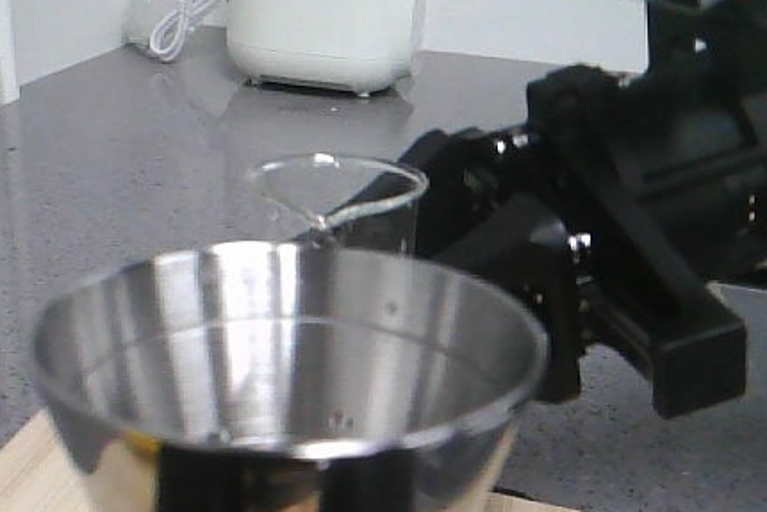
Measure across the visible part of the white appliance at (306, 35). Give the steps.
True size ≈ 20.9 cm
Edges: (227, 35), (420, 35)
Size in the image = 420 - 227 = 193 px
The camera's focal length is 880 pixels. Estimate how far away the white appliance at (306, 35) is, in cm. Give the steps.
Depth = focal length * true size / size in the image = 880 * 20.9 / 193 = 95.3 cm
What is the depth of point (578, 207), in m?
0.23
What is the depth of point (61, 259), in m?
0.53
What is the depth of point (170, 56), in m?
1.07
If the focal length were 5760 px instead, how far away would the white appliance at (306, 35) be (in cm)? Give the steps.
Depth = focal length * true size / size in the image = 5760 * 20.9 / 193 = 623.8 cm
